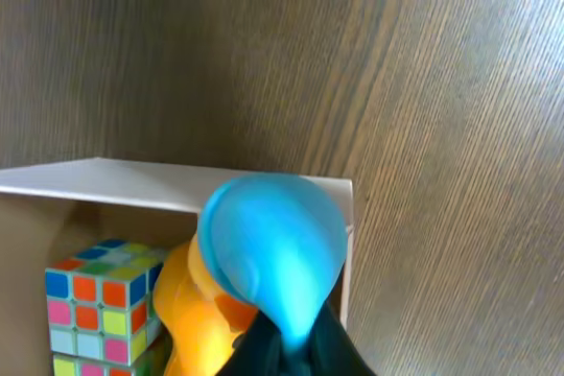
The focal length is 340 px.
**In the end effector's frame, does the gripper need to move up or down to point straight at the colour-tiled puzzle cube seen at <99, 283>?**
Down.

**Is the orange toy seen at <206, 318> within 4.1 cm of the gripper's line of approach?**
No.

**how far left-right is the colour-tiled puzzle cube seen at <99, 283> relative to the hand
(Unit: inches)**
Left 4.5 in.

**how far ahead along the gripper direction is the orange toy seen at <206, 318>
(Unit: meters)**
0.056 m.

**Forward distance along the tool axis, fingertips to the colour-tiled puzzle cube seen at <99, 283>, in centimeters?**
8.2 cm.

